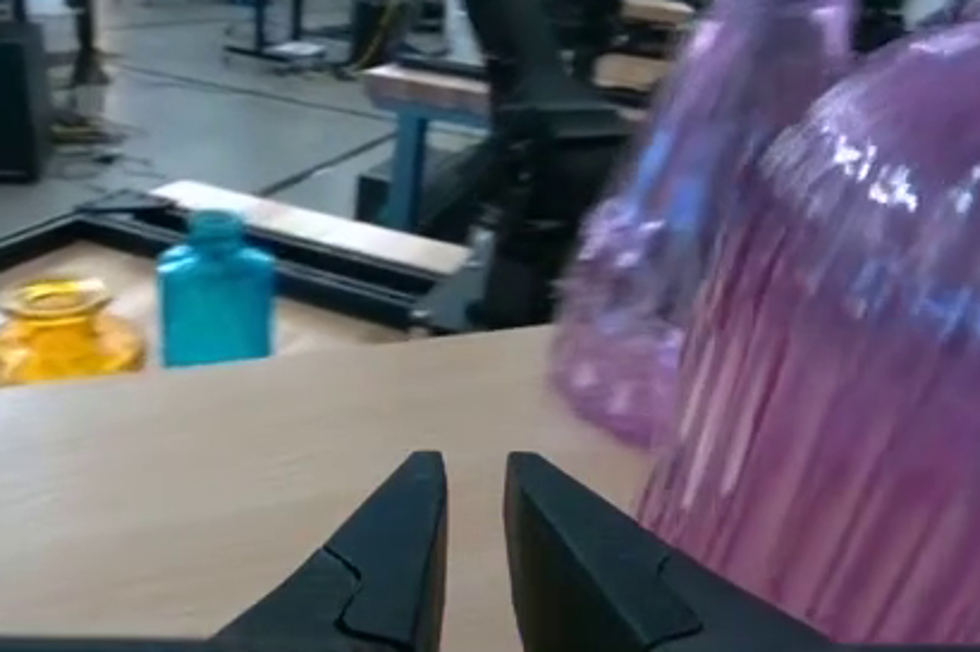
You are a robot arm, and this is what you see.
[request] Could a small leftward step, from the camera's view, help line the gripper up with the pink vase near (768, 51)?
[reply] no
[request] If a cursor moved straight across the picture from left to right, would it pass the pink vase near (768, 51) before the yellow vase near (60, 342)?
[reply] no
